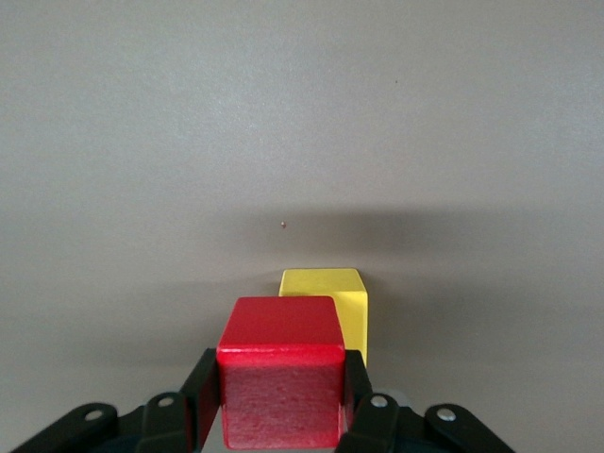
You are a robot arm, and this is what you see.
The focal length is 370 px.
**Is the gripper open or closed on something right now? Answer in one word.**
Closed

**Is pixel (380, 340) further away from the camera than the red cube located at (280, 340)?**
Yes

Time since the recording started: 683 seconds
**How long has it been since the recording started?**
It has been 683 seconds since the recording started.

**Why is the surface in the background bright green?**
The surface isn't green; it is a plain grey.

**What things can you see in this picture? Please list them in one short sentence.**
I can see a red block, a yellow block, black gripper fingers and a plain surface with a tiny speck on it.

